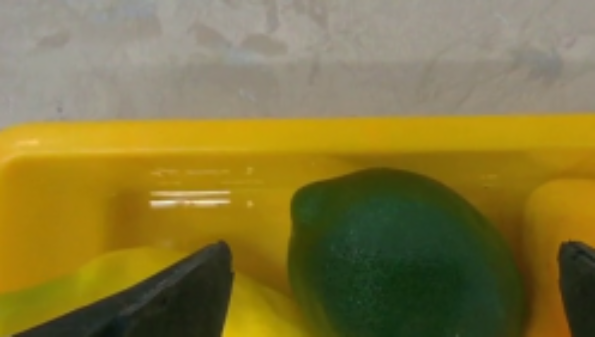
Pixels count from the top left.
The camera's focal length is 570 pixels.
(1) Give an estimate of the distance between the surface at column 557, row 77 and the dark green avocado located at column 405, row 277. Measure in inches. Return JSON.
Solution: {"estimate_in": 4.9}
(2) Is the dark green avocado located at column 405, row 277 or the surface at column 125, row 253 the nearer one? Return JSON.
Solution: {"estimate": "dark green avocado located at column 405, row 277"}
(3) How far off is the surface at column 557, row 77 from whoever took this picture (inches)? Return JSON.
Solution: {"estimate_in": 9.0}
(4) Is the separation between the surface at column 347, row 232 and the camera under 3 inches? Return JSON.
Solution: {"estimate": false}
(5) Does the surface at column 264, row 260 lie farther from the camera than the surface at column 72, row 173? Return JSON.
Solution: {"estimate": true}
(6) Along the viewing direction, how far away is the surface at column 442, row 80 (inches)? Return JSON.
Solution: {"estimate_in": 9.3}
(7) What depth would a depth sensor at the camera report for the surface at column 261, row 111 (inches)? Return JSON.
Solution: {"estimate_in": 9.6}
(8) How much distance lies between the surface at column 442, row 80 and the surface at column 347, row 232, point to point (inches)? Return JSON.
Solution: {"estimate_in": 3.9}
